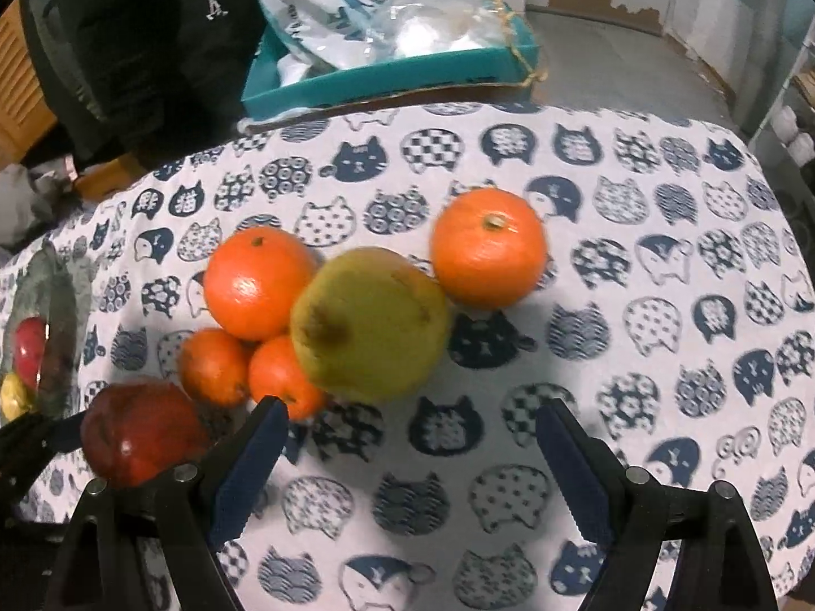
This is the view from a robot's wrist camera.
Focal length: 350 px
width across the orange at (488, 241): 6 cm
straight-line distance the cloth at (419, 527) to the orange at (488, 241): 15 cm
